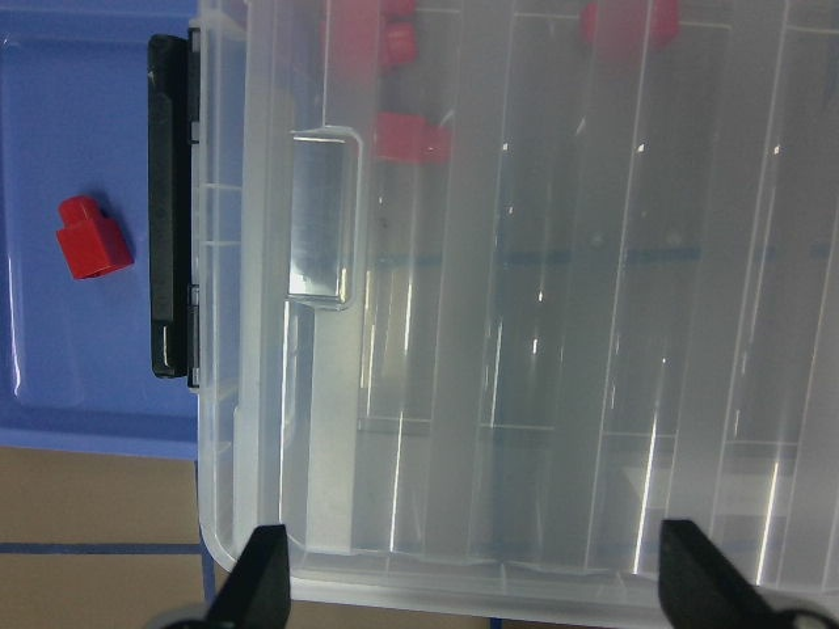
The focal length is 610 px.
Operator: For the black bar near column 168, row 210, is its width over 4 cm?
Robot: no
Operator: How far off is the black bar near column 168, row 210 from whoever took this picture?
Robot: approx. 30.6 cm
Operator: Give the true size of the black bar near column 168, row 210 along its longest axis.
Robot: approx. 17.0 cm
